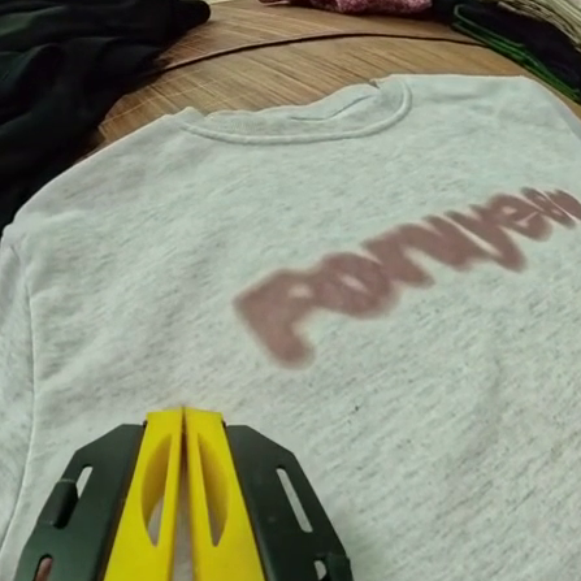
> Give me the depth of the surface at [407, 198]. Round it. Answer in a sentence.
The image puts the surface at [407, 198] at a depth of 0.34 m.
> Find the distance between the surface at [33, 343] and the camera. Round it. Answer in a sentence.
The distance between the lens and the surface at [33, 343] is 0.22 m.
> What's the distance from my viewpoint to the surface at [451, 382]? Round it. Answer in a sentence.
In this image, the depth of the surface at [451, 382] is roughly 0.21 m.
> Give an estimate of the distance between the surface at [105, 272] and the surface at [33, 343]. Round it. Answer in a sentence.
The surface at [105, 272] and the surface at [33, 343] are 0.08 m apart.
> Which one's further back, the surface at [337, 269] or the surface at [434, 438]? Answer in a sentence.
Between the surface at [434, 438] and the surface at [337, 269], the one that lies farther from the camera is the surface at [337, 269].
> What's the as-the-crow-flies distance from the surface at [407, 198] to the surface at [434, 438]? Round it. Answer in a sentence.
Between the surface at [407, 198] and the surface at [434, 438], the distance is 0.22 m.
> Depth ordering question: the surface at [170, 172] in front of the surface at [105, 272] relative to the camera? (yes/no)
No
